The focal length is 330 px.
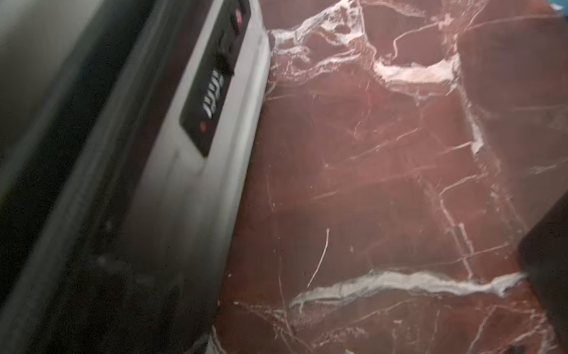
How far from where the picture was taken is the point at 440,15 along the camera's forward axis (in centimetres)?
26.9

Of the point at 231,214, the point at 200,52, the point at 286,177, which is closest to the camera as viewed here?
the point at 200,52

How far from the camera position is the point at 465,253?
0.18 meters

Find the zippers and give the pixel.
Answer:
(109, 137)

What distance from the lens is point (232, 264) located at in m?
0.21

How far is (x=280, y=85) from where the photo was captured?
270 millimetres

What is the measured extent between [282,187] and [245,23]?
0.323ft

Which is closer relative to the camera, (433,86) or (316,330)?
(316,330)

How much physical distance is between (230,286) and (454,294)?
127mm

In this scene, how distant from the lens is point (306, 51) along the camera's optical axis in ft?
0.92

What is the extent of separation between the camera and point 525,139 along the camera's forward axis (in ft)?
0.65

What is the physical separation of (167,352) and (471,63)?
0.855 ft

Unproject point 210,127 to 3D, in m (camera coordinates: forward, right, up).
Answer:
(0.172, -0.035, 0.023)

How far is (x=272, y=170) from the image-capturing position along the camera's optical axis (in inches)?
9.15

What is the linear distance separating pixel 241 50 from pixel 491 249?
184mm

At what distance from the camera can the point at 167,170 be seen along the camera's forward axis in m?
0.14

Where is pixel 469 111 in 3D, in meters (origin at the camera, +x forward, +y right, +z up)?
(0.219, 0.133, 0.044)

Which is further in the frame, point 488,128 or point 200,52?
point 488,128
